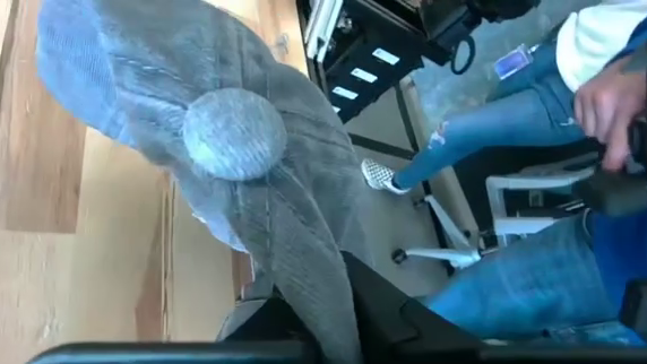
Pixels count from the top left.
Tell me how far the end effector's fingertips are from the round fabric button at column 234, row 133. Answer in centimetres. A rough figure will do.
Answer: The gap is 5 cm.
